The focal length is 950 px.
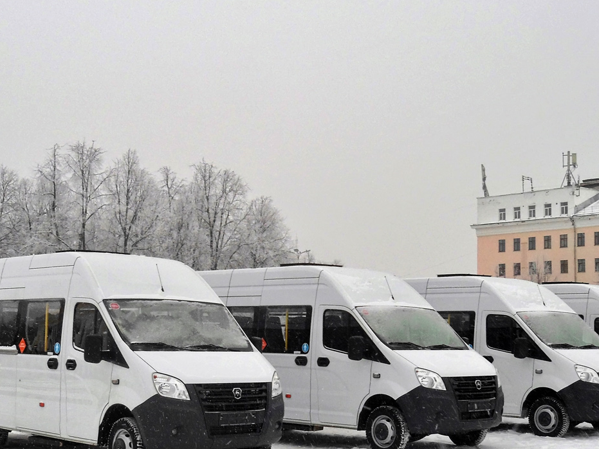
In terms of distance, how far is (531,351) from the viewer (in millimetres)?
15791

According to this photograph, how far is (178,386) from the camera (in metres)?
10.5

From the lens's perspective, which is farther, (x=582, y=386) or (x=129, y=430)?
(x=582, y=386)

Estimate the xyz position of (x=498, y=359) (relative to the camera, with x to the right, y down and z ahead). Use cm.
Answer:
(342, 231, 1614)

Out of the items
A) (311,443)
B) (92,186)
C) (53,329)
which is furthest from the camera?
(92,186)

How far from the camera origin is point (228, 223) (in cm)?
5872

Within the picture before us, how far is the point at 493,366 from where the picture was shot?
15349 millimetres

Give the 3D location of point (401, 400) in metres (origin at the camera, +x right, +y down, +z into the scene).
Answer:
(1.39, 2.40, 12.82)

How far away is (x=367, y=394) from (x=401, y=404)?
0.65 metres

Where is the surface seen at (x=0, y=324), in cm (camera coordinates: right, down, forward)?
(-427, 143, 1354)

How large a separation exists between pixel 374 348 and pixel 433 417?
1.35 metres

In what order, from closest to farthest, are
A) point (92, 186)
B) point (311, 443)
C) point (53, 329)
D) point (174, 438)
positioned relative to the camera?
point (174, 438), point (53, 329), point (311, 443), point (92, 186)

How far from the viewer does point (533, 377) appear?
1569 cm

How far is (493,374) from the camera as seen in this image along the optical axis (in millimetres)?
13500

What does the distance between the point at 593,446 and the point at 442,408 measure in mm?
3000

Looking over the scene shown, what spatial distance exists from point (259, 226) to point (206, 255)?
12.0ft

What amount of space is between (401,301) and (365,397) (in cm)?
188

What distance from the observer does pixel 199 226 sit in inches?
2308

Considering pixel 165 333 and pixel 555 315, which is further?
pixel 555 315

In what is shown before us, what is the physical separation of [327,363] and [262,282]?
2123mm

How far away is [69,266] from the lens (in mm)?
12426

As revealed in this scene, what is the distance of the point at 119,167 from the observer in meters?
57.7

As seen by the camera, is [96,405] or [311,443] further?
[311,443]
